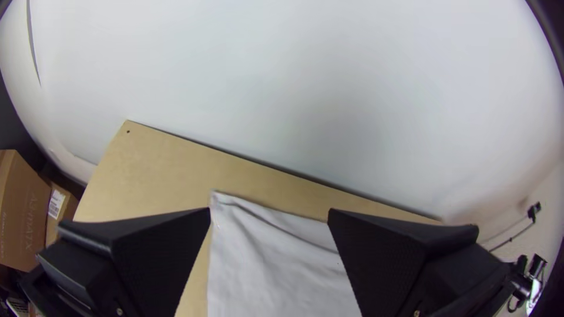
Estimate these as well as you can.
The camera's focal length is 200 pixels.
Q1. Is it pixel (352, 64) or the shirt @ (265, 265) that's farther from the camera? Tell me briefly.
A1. The shirt @ (265, 265), I'd say.

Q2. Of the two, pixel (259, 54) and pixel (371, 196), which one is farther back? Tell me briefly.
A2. Pixel (371, 196) is deeper.

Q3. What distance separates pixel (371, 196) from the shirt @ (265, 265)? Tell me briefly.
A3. About 38.8 cm, straight-line.

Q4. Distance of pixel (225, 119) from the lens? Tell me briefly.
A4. That's 35.7 cm.

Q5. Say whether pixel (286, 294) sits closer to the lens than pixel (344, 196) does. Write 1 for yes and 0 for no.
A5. 1

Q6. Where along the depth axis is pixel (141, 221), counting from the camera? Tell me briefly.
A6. Roughly 5.9 cm.

